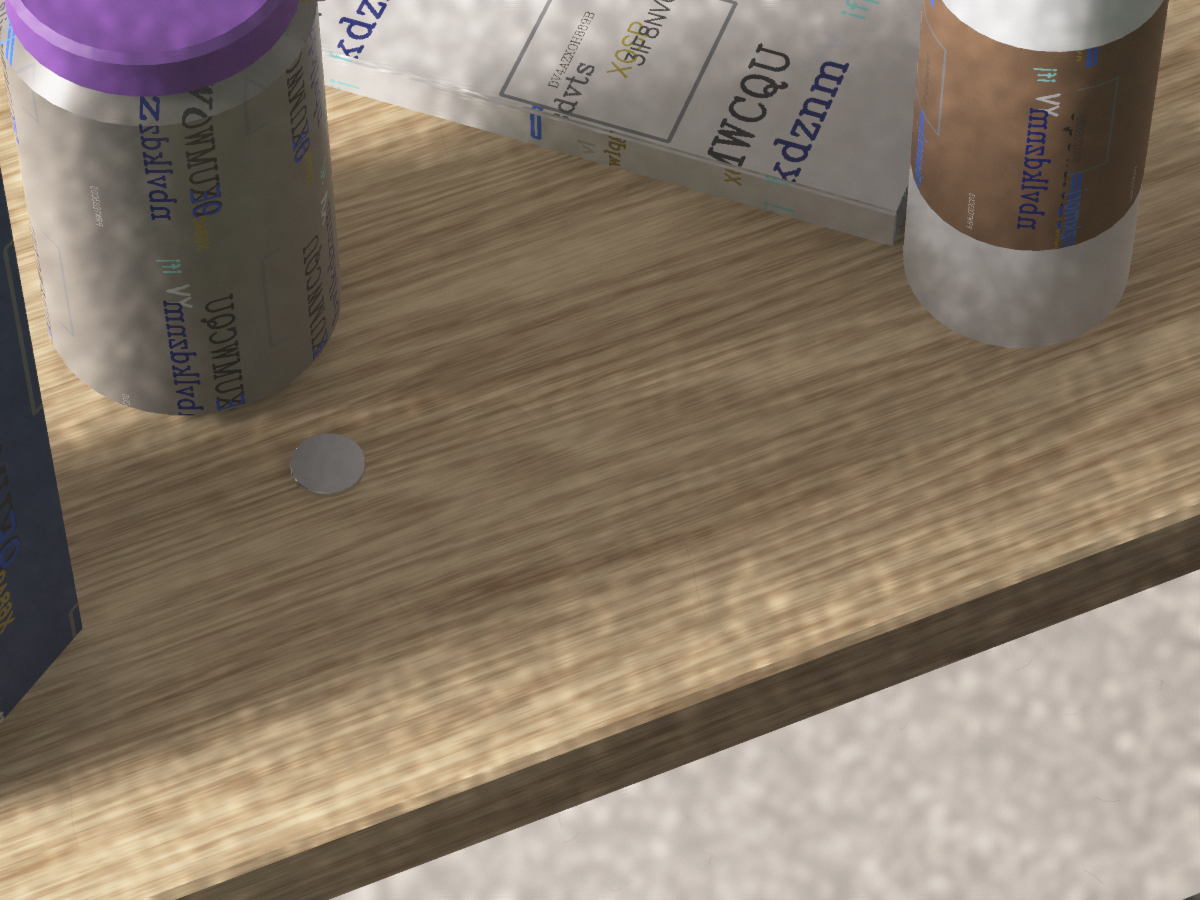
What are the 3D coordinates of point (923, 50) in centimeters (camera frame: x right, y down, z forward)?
(8.0, -9.9, 108.2)

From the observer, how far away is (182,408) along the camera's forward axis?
111.6cm

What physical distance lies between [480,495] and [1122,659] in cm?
98.0

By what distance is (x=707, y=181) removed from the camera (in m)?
1.17

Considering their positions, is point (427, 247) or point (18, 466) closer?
point (18, 466)

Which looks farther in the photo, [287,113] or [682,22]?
[682,22]

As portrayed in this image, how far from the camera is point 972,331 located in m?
1.14

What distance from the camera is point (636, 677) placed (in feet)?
3.53

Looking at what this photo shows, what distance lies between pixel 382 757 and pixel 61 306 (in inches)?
5.74

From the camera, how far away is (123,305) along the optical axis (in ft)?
3.56

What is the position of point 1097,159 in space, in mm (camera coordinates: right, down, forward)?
(124, -72, 1082)

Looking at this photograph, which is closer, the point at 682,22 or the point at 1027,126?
the point at 1027,126

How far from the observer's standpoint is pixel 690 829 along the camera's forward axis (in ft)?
6.53

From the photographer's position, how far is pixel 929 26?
1.07 meters

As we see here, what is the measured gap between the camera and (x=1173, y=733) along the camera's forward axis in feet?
6.63

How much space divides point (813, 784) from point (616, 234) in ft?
2.87

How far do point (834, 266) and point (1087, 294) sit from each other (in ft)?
0.23

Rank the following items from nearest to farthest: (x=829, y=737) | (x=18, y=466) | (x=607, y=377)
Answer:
(x=18, y=466), (x=607, y=377), (x=829, y=737)

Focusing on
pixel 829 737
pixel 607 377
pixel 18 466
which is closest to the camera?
pixel 18 466

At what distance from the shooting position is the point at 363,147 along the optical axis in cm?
118.0

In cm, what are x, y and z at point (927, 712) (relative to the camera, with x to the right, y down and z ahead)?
(15.3, 12.2, 202.9)

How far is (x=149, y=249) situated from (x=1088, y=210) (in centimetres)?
23.6

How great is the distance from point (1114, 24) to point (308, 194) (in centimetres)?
20.3
